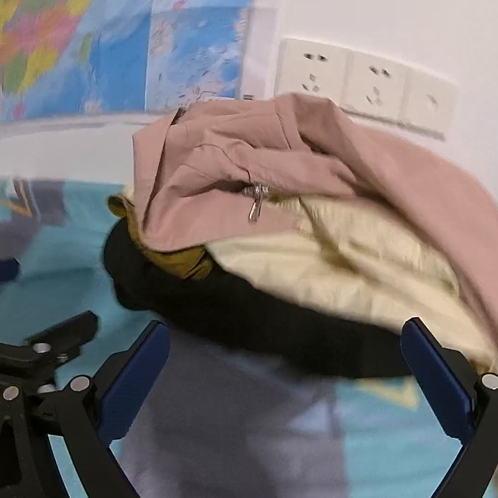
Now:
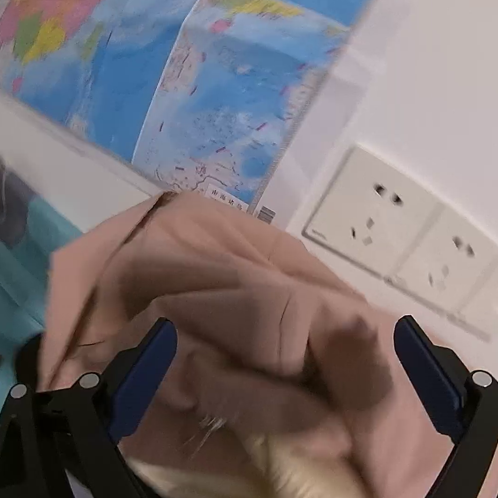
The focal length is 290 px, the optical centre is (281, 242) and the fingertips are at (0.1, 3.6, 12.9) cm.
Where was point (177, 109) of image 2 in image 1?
[168, 61]
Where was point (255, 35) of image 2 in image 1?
[202, 3]
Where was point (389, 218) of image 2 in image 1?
[322, 70]
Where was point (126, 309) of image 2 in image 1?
[187, 151]
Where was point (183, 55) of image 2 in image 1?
[159, 30]
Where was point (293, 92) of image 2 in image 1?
[237, 25]
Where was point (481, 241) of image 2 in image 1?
[389, 64]
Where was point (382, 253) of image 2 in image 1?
[328, 93]
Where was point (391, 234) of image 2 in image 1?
[328, 79]
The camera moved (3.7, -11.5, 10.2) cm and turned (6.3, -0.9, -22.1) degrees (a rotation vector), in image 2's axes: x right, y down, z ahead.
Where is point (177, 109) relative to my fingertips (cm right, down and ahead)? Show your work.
Same point in image 1: (168, 61)
Lens distortion: noticeable, but triangulation still works here
Without the rotation = (168, 61) rotated by (-6.3, 0.9, 22.1) degrees = (245, 77)
Shift in x = 245 - 177 = 68 px
Pixels from centre = 245 - 281 = -36 px
Depth = (focal length · move right - pixels from centre · move ahead) / shift = (290 · 3.7 - (-36) · 10.2) / 68 = (1073 - (-367.2)) / 68 = 1440.2 / 68 = 21.2 cm
Right of the camera ≈ -8.7 cm
Down from the camera ≈ -11.1 cm
From the fingertips = (right, down, depth) - fingertips = (-8.7, -11.1, 21.2) - (0.1, 3.6, 12.9) = (-8.8, -14.7, 8.3) cm
Between the fingers? no
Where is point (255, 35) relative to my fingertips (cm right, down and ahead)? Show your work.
Same point in image 1: (202, 3)
Lens distortion: too large to triangulate
Depth by eye ≈ 17.2 cm
Right of the camera ≈ -1.9 cm
Down from the camera ≈ -15.2 cm
From the fingertips = (right, down, depth) - fingertips = (-1.9, -15.2, 17.2) - (0.1, 3.6, 12.9) = (-2.0, -18.8, 4.3) cm
Between the fingers? no
